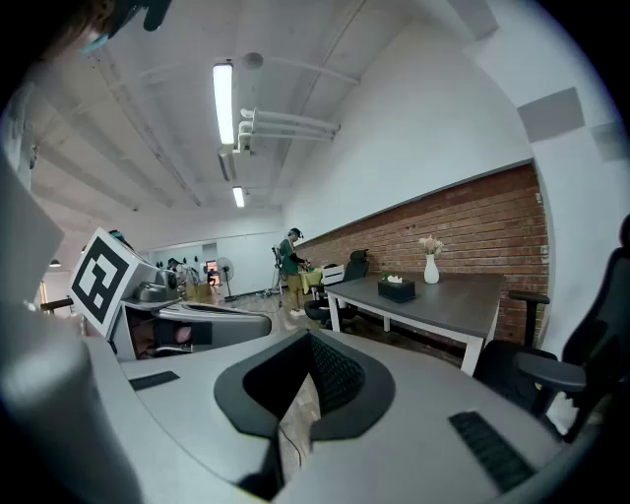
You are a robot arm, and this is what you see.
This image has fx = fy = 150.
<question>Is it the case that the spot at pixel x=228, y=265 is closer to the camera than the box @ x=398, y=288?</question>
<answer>no</answer>
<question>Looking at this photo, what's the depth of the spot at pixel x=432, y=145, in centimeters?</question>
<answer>around 80.1 cm</answer>
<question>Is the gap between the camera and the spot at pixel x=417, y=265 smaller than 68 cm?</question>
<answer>no</answer>
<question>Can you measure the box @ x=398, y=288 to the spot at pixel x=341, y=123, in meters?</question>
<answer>around 2.248 m</answer>
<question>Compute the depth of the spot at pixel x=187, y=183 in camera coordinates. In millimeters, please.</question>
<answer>around 2807 mm</answer>
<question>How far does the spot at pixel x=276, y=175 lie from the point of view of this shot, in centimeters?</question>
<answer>around 337.1 cm</answer>
